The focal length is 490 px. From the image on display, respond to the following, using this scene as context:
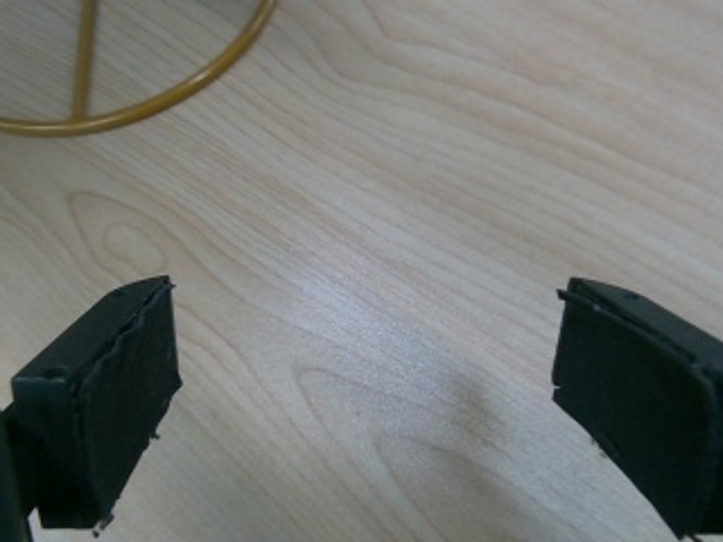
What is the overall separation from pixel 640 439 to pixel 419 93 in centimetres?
13.3

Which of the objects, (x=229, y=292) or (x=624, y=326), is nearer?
(x=624, y=326)

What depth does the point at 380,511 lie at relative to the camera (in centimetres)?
12.7

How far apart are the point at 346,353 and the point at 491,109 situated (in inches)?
3.90

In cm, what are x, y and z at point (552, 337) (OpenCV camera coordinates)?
(5.4, 1.9, 14.5)

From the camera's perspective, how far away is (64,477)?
63mm

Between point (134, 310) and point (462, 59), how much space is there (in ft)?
0.499

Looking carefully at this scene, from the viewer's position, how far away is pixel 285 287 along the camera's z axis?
0.148 m

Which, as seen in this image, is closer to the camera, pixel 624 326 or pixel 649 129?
pixel 624 326

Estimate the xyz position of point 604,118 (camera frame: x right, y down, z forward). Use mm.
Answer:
(82, -52, 173)

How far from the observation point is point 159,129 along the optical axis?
0.168 m

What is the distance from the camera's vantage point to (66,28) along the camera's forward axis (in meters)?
0.183

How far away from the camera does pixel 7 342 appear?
0.139 meters

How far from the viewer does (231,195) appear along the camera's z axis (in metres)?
0.159

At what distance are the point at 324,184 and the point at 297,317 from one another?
0.046 meters

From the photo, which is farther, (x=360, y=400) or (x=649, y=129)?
(x=649, y=129)

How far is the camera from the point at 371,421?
0.443 ft

